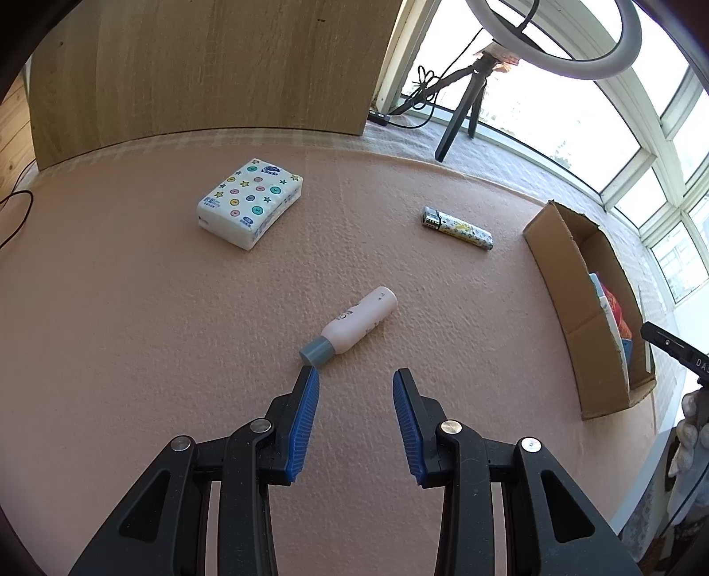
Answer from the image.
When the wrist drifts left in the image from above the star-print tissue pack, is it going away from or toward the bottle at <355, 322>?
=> away from
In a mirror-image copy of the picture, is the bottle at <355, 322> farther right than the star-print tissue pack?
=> no
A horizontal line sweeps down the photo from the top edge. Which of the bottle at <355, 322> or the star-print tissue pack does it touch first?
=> the star-print tissue pack
